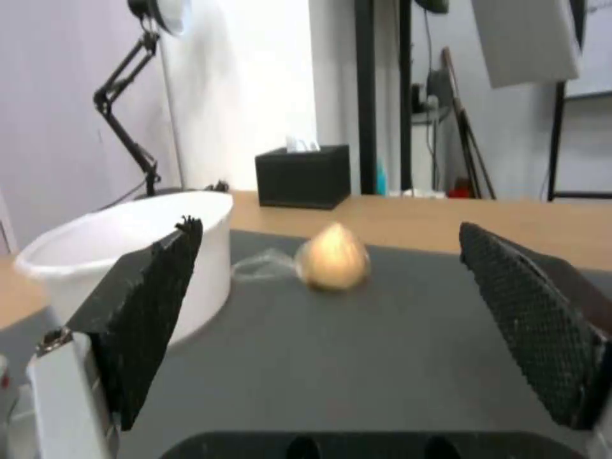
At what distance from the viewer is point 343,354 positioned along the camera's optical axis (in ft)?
1.024

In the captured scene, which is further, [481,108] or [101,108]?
[481,108]

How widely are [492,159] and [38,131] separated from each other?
296.8 cm

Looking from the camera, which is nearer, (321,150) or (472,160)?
(321,150)

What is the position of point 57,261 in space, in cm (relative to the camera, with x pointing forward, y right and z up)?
(37.1, -30.2, -2.8)

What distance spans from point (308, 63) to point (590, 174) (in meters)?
2.612

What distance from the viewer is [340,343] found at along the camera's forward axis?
0.327 metres

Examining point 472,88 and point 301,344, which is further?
point 472,88

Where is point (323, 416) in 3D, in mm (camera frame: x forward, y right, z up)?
(255, 12, -115)

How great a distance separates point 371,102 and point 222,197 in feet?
1.880

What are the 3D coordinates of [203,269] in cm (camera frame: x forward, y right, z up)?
(35.7, -12.1, -3.5)

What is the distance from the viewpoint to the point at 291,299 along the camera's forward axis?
0.409 metres

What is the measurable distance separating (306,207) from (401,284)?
35.5 cm

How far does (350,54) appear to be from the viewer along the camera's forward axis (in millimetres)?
957

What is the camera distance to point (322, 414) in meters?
0.256

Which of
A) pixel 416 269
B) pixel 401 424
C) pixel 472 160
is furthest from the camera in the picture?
pixel 472 160

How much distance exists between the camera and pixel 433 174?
183.5 cm

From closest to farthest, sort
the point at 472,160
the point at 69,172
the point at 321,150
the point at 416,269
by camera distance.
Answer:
the point at 416,269, the point at 321,150, the point at 69,172, the point at 472,160

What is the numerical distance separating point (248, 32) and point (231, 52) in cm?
7.4

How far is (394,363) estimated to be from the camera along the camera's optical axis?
0.294m

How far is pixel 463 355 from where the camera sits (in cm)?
29.1

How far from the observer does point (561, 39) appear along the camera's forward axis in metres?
1.259

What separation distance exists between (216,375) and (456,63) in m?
2.901
